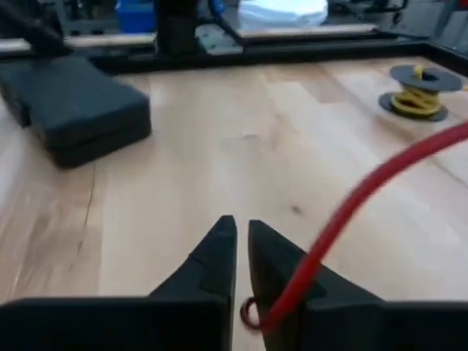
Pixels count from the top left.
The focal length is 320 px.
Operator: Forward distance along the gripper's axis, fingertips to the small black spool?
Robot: Approx. 0.231 meters
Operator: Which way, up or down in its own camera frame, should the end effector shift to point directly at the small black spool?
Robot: Up
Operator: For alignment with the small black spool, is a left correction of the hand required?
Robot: No
